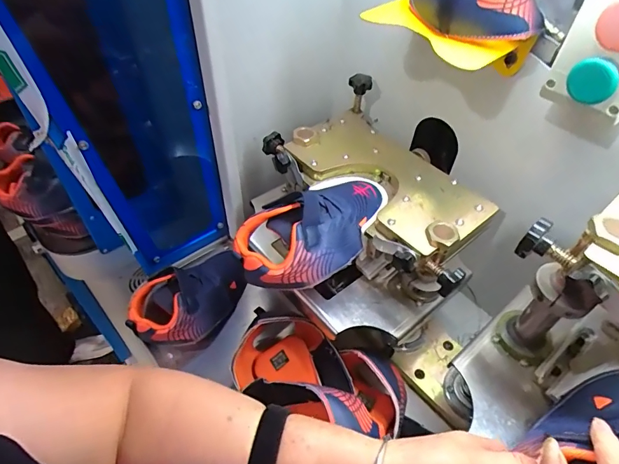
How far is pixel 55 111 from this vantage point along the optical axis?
44.5cm

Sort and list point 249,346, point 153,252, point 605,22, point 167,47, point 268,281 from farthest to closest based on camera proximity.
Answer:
point 167,47, point 153,252, point 249,346, point 268,281, point 605,22

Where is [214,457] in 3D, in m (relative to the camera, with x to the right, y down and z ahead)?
(-0.071, 0.169, 0.300)

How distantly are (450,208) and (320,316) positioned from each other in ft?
0.695

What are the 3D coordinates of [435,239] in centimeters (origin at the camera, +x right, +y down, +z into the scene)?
(14.3, 0.8, 45.5)

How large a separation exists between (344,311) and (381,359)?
3.87 inches

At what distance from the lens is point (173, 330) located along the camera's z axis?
58.8cm

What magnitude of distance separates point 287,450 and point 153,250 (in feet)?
1.527

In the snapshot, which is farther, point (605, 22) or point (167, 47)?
point (167, 47)

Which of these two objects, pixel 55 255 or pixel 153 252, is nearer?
pixel 153 252

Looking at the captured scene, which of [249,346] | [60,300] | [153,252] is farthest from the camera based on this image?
[60,300]

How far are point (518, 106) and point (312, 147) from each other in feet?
0.877

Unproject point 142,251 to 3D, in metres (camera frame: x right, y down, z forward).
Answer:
(-0.276, 0.032, 0.660)

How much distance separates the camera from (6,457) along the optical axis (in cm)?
20.6

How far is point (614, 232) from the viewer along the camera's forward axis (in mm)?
310

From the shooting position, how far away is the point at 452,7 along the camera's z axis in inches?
14.39

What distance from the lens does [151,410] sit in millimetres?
307

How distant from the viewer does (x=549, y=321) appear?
402mm

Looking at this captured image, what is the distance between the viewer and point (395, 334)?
49.6 centimetres

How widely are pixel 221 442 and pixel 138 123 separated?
2.086ft

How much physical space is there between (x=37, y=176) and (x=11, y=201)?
65 millimetres

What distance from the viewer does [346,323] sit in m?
0.505

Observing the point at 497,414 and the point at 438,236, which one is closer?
the point at 497,414
